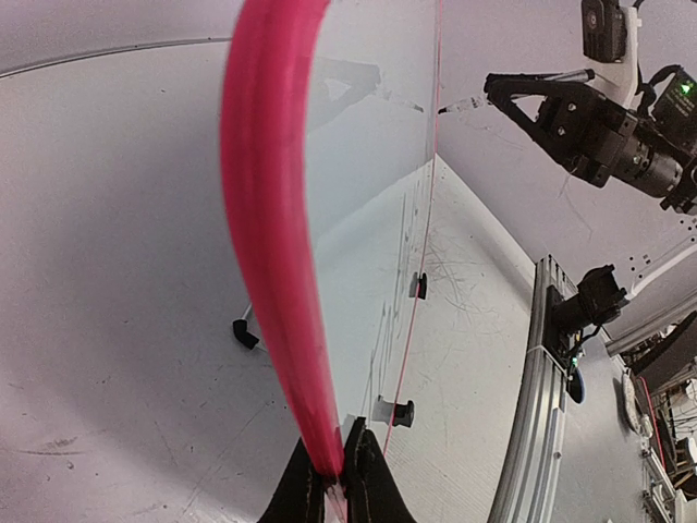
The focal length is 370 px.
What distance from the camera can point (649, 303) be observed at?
0.641 metres

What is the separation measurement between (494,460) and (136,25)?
713 mm

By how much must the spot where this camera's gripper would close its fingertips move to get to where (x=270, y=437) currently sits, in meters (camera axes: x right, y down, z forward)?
(-0.051, 0.083, 0.155)

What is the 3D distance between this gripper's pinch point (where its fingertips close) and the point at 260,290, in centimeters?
6.8

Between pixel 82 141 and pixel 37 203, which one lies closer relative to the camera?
pixel 37 203

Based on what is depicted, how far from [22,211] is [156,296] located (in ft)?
0.452

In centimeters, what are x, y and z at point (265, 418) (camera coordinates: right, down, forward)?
(-5.5, 12.3, 25.5)

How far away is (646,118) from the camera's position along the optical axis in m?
0.218

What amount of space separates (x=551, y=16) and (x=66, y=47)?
31.20 inches

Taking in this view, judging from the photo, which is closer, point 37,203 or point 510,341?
point 37,203

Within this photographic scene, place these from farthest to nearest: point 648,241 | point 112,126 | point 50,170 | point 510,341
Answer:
point 648,241
point 510,341
point 112,126
point 50,170

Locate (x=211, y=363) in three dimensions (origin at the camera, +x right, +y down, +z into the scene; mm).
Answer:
(-95, 81, 257)

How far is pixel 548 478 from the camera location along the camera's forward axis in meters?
0.361

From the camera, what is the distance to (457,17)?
0.610m

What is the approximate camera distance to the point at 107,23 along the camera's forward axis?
35.1 centimetres

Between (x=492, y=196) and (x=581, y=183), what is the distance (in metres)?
0.196

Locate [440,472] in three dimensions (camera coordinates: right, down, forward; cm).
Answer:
(9.8, 20.9, 30.6)

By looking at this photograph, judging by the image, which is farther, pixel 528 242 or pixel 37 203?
pixel 528 242

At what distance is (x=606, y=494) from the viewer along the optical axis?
425mm

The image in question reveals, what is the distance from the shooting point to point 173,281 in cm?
27.5

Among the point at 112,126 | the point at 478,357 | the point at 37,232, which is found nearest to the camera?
the point at 37,232

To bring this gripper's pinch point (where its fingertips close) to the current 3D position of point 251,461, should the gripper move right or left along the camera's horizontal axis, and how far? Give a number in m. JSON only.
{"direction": "left", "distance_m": 0.063}

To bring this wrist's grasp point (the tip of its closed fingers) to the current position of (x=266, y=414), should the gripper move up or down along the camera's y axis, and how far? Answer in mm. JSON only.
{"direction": "down", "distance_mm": 68}

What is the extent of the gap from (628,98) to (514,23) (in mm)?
502

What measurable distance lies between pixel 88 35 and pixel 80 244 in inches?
12.30

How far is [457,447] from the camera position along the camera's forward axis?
1.102 ft

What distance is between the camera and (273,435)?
25.1cm
